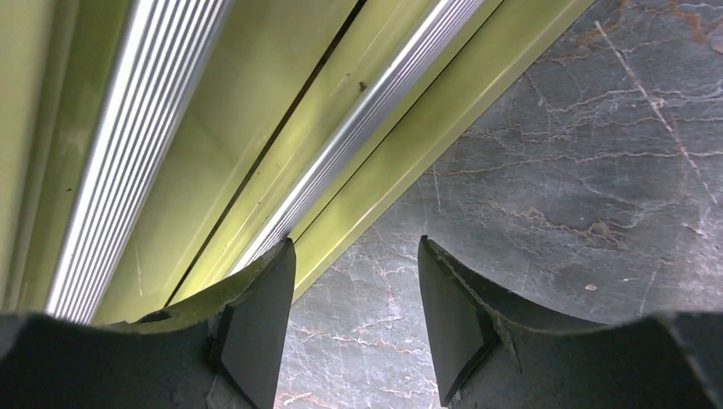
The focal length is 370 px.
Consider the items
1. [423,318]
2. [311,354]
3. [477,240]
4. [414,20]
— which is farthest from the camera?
[311,354]

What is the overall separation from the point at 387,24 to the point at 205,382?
105 mm

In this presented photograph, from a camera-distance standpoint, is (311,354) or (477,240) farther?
(311,354)

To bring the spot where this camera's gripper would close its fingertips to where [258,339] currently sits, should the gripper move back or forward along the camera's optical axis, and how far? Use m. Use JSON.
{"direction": "back", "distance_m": 0.054}

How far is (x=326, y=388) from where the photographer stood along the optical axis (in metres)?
0.232

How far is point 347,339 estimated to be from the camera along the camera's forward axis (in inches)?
8.58

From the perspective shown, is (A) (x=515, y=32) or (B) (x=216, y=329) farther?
(A) (x=515, y=32)

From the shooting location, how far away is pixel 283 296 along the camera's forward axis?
12.5 centimetres

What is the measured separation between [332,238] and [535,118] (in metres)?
0.118

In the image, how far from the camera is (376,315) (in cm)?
20.3

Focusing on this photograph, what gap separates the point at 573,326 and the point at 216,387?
0.213ft

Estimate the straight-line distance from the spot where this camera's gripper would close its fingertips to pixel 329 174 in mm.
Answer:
31

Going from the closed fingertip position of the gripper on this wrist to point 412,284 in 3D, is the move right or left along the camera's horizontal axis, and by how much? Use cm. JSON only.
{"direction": "right", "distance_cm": 2.8}

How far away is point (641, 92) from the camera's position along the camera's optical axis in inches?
4.94

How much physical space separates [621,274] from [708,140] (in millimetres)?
52

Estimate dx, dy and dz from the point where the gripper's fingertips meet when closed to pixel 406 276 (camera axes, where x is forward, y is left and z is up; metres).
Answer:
(0.040, -0.026, -0.020)

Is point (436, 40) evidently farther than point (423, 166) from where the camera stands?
No

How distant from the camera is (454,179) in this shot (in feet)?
0.556

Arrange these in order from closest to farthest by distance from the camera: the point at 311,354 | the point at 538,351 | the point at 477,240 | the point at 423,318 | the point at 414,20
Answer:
the point at 538,351 < the point at 414,20 < the point at 477,240 < the point at 423,318 < the point at 311,354

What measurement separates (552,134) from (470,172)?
3.6 centimetres

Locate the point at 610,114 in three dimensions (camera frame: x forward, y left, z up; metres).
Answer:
(0.132, -0.090, 0.033)

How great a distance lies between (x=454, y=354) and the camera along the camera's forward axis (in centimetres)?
9.4

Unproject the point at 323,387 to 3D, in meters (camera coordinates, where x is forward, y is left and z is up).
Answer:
(0.233, 0.023, -0.115)

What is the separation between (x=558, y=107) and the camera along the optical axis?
141mm

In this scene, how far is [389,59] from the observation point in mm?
117

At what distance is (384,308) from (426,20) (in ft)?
0.468

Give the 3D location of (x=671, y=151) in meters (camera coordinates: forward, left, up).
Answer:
(0.122, -0.104, 0.018)
